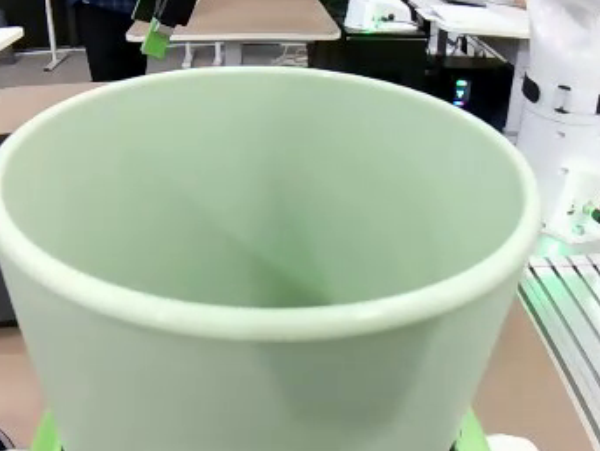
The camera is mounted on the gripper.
Is the surface at (x=313, y=180) nearer to the camera than the surface at (x=576, y=270), or the other way round?
the surface at (x=313, y=180)

Of the surface at (x=473, y=339) and the surface at (x=289, y=112), is the latter farther from the camera?
yes

If I'm looking through this camera, how far away is the tumbler at (x=258, y=291) (meters)?
roughly 0.143 m

So how far away from us is the surface at (x=91, y=163) in this picture (meters)?
roughly 0.109 m

depth from camera for the surface at (x=240, y=138)
Use meters.
roughly 0.128 m

Estimate, in the real 3D scene, the distance from the surface at (x=289, y=112) to the surface at (x=91, y=163). Use meters.
roughly 0.040 m

Camera-to-surface at (x=116, y=189) range (meters)?
roughly 0.117 m

